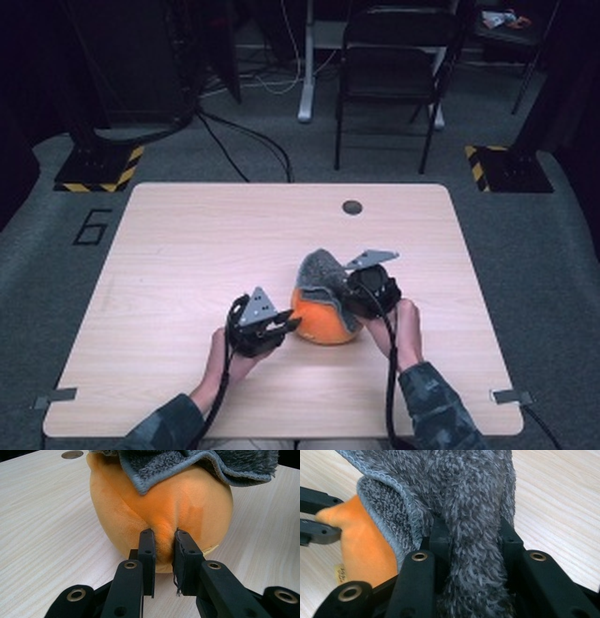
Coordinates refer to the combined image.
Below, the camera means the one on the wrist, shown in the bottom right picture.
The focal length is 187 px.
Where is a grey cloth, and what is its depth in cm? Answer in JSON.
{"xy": [450, 468], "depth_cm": 9.4}
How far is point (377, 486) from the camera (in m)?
0.103
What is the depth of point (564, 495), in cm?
24.2
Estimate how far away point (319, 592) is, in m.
0.179
